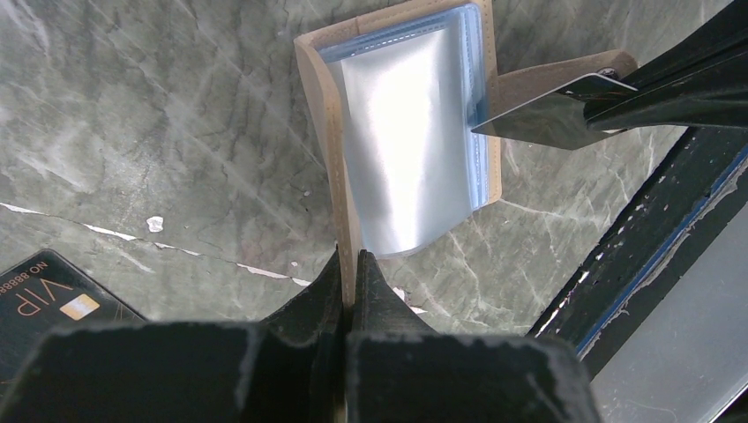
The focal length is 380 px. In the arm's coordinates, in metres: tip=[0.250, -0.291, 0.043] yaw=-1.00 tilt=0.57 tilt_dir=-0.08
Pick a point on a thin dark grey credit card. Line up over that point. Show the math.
Thin dark grey credit card: at (50, 295)
Where the gripper would land: (334, 221)
Gap right in the image ≈ -0.115 m
Gap up in the image ≈ -0.012 m
Image right, in the arm's axes = (cos(yaw), sin(yaw)) = (cos(-1.00), sin(-1.00)) = (0.540, -0.841)
Image up, in the arm's axes = (-sin(yaw), cos(yaw)) = (0.841, 0.540)
Move = gap right · image right + gap up · image up = -0.115 · (0.540, -0.841) + (-0.012) · (0.841, 0.540) = (-0.072, 0.090) m
Target = tip + move = (0.250, -0.291) + (-0.072, 0.090) = (0.178, -0.201) m
Distance to move = √((-0.072)² + 0.090²) = 0.115 m
Lined up already (within 0.02 m)? 0.115 ≥ 0.02, so no
